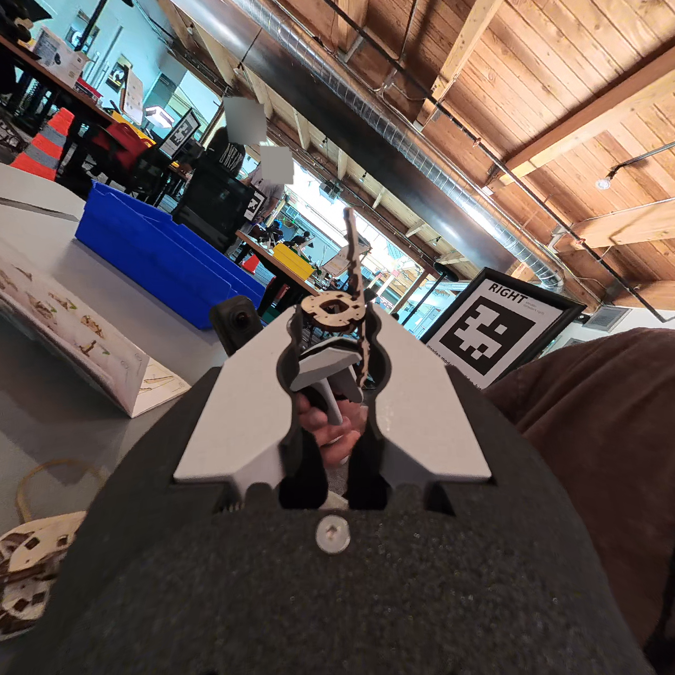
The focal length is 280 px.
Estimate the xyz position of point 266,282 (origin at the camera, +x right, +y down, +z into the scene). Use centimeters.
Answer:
(-99.9, -77.6, 399.2)

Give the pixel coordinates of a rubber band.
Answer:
(55,471)

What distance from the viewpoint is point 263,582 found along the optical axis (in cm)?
4.4

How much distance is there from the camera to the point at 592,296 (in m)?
4.050

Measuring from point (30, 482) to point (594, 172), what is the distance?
4444mm

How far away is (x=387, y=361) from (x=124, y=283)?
530 mm

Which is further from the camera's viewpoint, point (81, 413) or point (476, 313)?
point (476, 313)

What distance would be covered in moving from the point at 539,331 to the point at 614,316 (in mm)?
4632

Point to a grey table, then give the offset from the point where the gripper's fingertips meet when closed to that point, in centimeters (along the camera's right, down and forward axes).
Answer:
(109,292), offset (-33.5, -5.2, 26.4)

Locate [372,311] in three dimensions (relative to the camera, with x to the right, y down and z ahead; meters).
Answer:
(0.016, -0.012, 0.128)

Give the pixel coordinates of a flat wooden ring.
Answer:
[330,309]

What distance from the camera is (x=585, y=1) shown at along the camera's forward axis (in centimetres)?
197.8

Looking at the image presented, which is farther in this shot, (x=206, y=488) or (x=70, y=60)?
(x=70, y=60)

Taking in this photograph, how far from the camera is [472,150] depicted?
3731 mm

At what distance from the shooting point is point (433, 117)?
367.1 cm

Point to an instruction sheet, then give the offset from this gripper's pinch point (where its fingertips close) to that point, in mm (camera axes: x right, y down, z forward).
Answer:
[73, 328], offset (-199, 8, 61)

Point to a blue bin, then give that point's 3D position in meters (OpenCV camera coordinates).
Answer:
(164, 248), at (-0.289, -0.148, 0.473)

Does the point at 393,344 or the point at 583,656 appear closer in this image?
the point at 583,656

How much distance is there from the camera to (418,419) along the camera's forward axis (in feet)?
0.249

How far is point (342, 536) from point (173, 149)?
2.297m

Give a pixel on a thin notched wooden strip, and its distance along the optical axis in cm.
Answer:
(353,255), 14.2 cm

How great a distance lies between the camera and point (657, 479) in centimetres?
24.0

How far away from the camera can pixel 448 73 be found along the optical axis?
8.855ft
